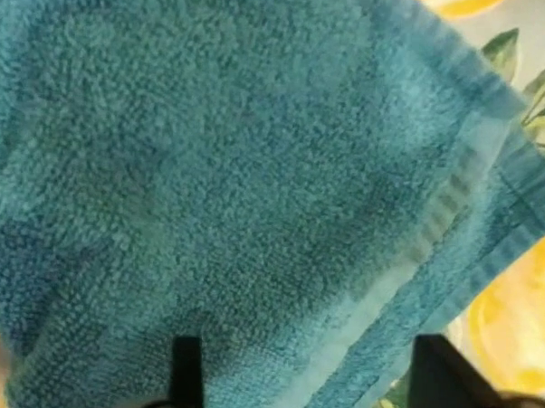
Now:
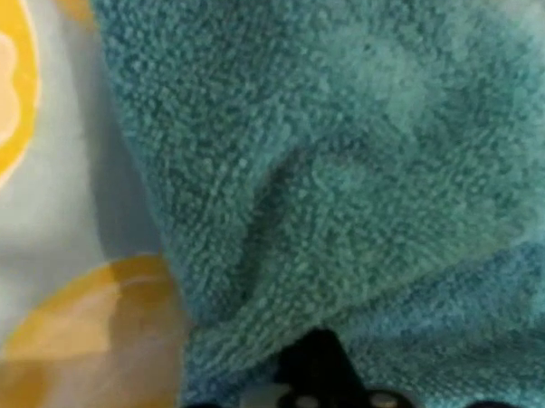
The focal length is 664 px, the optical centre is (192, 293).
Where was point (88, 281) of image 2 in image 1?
out of view
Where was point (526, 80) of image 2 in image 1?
out of view
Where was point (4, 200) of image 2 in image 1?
out of view
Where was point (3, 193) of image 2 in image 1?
out of view
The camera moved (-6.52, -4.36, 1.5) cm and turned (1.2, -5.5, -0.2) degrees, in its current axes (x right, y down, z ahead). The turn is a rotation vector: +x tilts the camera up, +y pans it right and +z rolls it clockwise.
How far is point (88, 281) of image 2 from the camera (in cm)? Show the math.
Same point in image 1: out of view, so can't triangulate
Depth by eye ≈ 15.8 cm
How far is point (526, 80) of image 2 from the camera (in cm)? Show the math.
Same point in image 1: out of view, so can't triangulate
Depth by eye ≈ 16.0 cm
